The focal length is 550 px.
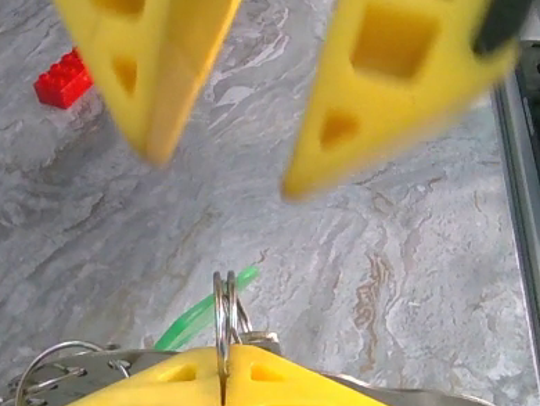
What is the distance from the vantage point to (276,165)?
0.40m

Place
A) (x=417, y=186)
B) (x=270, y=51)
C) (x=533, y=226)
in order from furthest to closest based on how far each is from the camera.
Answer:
(x=270, y=51) → (x=417, y=186) → (x=533, y=226)

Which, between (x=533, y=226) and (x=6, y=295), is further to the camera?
(x=533, y=226)

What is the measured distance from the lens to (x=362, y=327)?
0.31m

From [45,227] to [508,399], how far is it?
11.39 inches

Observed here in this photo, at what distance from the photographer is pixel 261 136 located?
1.366ft

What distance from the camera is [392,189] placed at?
14.84 inches

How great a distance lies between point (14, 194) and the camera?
0.38m

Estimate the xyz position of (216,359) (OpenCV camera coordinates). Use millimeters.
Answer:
(-8, 24, 85)

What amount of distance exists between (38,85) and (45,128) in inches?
1.68

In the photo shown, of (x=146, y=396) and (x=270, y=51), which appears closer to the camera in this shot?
(x=146, y=396)

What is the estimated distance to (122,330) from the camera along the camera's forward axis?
305 mm

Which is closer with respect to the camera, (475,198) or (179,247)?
(179,247)

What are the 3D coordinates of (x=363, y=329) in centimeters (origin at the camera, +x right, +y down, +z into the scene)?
(5.0, 6.8, 30.6)

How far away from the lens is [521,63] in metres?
0.45

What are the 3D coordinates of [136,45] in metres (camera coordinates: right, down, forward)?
(-0.021, -0.025, 0.084)

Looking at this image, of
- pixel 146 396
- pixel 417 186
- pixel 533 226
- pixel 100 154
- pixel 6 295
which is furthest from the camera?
pixel 100 154

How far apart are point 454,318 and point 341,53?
26.1 cm

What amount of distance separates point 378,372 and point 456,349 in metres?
0.04

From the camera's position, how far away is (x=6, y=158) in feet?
1.33

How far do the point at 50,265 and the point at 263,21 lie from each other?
0.33 m

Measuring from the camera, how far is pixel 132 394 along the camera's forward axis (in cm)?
7.3

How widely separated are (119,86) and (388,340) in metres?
0.25
